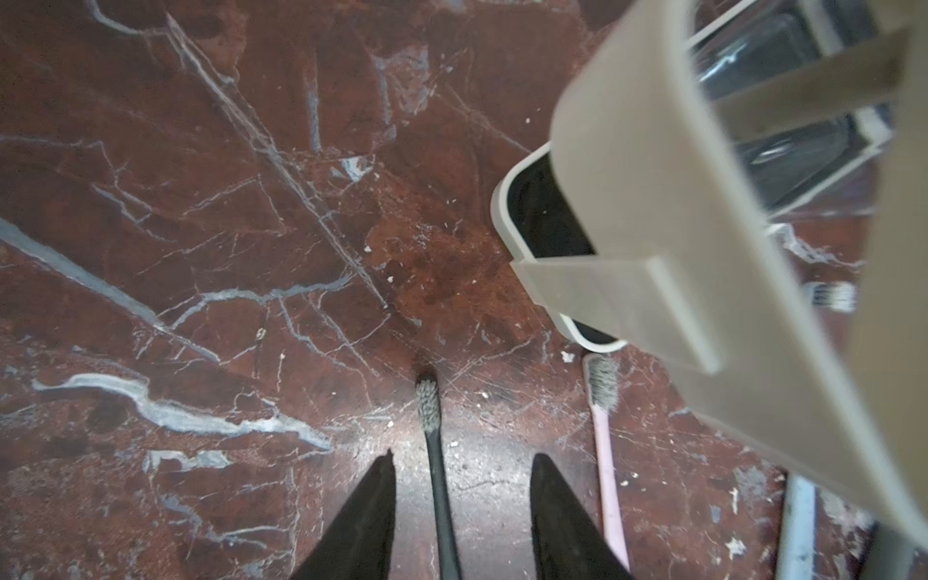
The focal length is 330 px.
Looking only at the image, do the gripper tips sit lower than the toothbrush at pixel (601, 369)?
Yes.
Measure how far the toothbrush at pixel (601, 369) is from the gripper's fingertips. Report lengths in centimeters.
Distance is 7.5 cm.
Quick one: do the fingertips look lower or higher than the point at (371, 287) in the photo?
In the photo, the fingertips appear lower than the point at (371, 287).
